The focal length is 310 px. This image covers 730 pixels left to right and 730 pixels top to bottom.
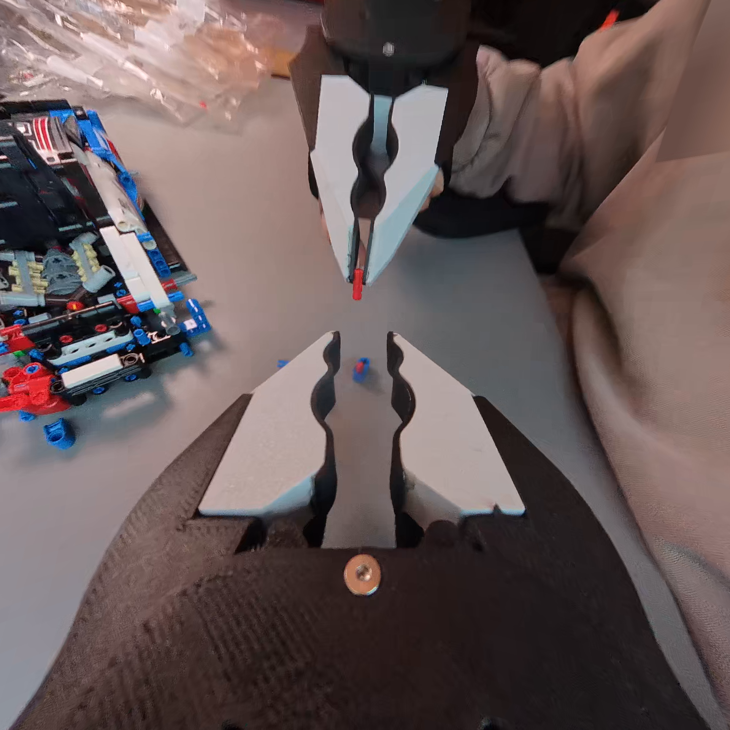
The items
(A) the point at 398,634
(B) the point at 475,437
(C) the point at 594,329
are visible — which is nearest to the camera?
(A) the point at 398,634

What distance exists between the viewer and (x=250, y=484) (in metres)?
0.068

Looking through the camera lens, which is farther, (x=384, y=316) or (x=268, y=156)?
(x=268, y=156)

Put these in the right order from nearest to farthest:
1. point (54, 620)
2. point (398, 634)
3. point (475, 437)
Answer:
point (398, 634), point (475, 437), point (54, 620)

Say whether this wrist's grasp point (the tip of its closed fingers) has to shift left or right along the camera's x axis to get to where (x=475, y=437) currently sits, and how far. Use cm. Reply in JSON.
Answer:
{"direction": "right", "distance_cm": 2.9}

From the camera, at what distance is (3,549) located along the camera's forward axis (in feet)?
0.437

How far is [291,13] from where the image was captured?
633 mm

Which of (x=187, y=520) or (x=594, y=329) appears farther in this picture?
(x=594, y=329)

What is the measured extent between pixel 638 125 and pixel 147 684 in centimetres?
41.1

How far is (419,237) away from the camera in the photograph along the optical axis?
0.299 m

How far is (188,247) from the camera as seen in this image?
0.828ft

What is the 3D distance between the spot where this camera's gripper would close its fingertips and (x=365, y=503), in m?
0.087

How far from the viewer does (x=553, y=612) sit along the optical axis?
46mm

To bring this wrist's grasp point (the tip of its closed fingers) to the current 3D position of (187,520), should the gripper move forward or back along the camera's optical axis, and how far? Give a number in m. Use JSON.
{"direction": "back", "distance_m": 0.091}

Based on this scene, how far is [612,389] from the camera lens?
19.6 cm

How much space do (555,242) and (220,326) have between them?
372 millimetres

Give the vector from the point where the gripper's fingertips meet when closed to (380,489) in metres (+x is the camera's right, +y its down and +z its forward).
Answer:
(0.008, 0.082, 0.012)

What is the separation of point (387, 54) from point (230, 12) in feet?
1.604

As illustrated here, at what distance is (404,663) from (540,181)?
38.2 cm

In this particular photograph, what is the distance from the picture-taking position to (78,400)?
16.1cm

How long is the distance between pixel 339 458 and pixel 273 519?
111 mm

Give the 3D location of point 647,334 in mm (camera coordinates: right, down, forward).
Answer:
(170, -18, 184)

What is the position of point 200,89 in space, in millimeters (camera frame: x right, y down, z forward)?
(-196, -329, 366)

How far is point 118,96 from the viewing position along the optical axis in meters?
0.360

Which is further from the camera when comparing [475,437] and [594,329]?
[594,329]

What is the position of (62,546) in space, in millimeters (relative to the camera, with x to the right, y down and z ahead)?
(-134, 81, 136)

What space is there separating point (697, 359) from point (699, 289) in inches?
1.56
